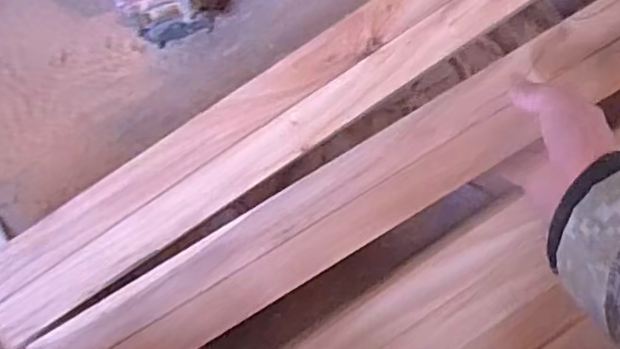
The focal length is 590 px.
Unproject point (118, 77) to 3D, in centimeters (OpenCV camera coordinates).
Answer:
(-19.2, -10.3, 64.4)

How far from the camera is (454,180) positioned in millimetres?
524

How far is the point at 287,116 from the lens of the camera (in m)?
0.523

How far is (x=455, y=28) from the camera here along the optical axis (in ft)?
1.651

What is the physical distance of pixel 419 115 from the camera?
1.713ft

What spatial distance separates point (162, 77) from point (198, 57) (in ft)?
0.133

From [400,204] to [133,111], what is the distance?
0.298 metres

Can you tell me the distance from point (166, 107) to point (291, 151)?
18.1 cm

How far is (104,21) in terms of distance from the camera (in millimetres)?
636

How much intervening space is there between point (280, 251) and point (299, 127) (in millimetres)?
109

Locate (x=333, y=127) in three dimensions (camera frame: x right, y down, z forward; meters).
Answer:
(0.023, -0.042, 0.524)

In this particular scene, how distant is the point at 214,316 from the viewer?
0.559 metres

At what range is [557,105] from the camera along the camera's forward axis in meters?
0.425

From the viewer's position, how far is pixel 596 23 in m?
0.477

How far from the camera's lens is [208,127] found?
0.539 m

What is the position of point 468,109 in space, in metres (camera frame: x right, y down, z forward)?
(0.142, -0.058, 0.510)

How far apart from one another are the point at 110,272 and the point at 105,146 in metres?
0.149

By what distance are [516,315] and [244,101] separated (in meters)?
0.300
